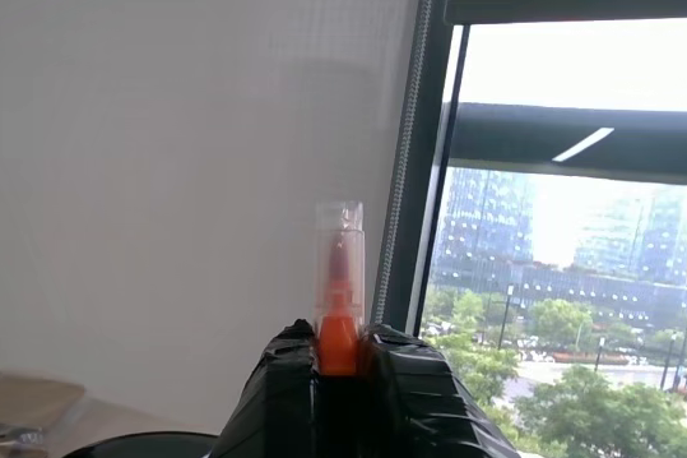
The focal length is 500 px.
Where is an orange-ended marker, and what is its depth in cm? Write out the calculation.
Pixel: (340, 236)
Edges: (340, 203), (340, 375)
Size in pixels = 375 − 203 = 172 px
Physical size ≈ 3.2 cm
Distance = focal length × physical size ÷ size in pixels = 500 × 3.2 ÷ 172 = 9.3 cm
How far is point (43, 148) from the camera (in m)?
0.79
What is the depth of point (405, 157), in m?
0.57
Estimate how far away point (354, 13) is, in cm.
57.8
